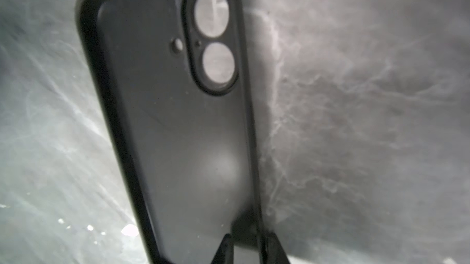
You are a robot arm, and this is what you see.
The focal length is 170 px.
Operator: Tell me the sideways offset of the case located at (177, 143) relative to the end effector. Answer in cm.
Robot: 4 cm to the left, roughly.
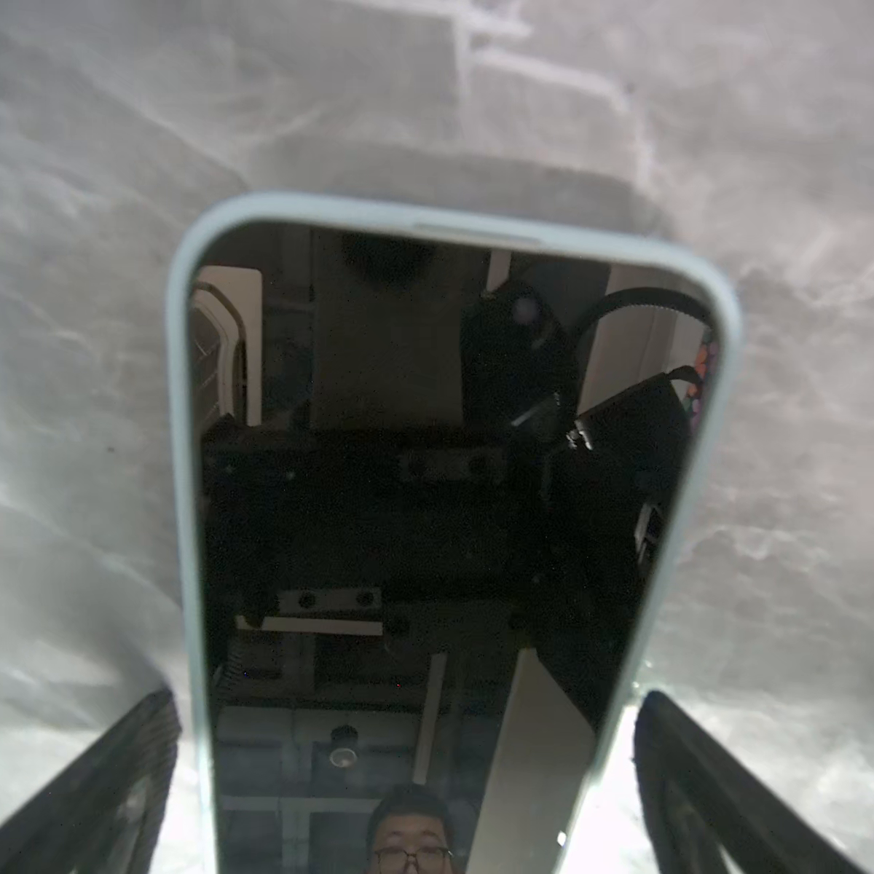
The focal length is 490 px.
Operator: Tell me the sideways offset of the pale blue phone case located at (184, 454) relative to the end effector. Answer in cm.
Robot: 3 cm to the left, roughly.
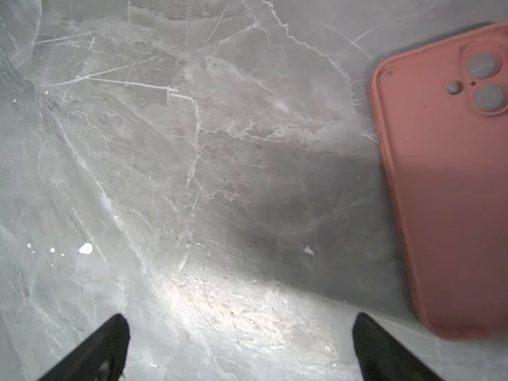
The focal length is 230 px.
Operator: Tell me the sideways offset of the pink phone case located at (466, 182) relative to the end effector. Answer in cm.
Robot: 13 cm to the right, roughly.
